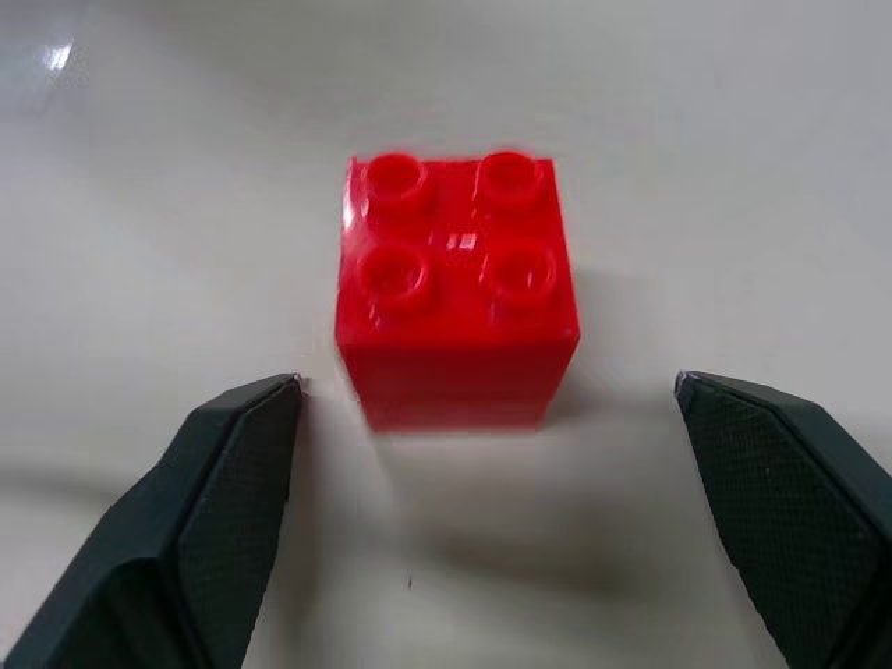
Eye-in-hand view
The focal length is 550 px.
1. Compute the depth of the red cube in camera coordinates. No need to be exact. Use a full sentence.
In camera coordinates, the red cube has a depth of 8 centimeters.
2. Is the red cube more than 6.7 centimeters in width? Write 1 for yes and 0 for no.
0
